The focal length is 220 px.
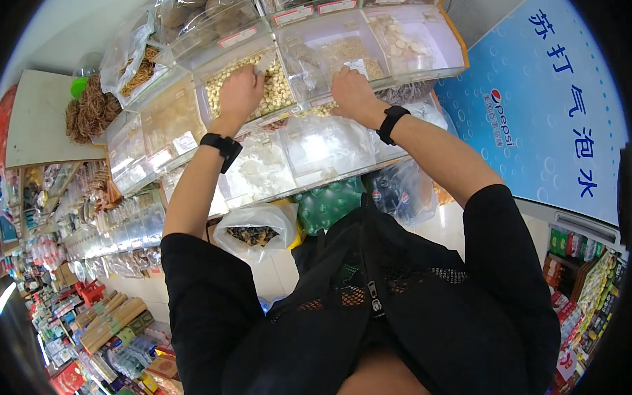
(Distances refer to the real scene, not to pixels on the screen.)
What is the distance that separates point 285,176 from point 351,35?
0.535 m

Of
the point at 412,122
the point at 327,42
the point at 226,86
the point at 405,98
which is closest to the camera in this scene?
the point at 412,122

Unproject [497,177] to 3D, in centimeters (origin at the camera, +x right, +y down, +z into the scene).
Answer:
(23.5, -2.5, 20.2)

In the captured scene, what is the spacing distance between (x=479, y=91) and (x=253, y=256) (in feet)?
3.734

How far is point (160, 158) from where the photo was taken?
0.484m

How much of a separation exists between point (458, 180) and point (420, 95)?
50.7 centimetres

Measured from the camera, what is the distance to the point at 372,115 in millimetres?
329

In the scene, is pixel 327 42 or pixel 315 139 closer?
pixel 327 42

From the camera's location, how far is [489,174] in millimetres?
204

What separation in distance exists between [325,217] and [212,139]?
2.171ft

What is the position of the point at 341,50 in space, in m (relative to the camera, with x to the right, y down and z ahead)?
(0.071, -0.385, 0.464)

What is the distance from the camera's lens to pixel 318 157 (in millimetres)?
749

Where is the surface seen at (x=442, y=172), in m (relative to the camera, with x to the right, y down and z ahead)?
(0.171, -0.033, 0.252)

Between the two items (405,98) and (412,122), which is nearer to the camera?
(412,122)

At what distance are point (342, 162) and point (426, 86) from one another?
0.413m

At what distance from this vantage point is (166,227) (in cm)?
26.7

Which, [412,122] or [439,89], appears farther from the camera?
[439,89]

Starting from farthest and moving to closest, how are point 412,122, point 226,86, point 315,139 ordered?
1. point 315,139
2. point 226,86
3. point 412,122

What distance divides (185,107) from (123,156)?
1.011 ft

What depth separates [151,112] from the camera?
1.479 ft

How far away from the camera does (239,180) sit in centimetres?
77.5

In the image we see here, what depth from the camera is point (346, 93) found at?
363 mm

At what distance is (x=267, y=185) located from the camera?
2.553ft
